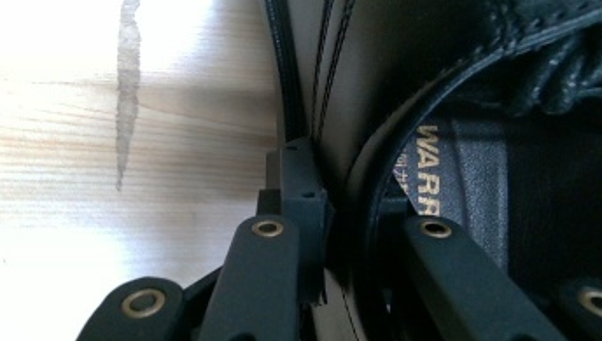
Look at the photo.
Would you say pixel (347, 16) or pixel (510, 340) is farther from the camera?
pixel (347, 16)
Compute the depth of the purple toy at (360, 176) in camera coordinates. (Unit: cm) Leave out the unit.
no purple toy in this image
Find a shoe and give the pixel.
(373, 60)
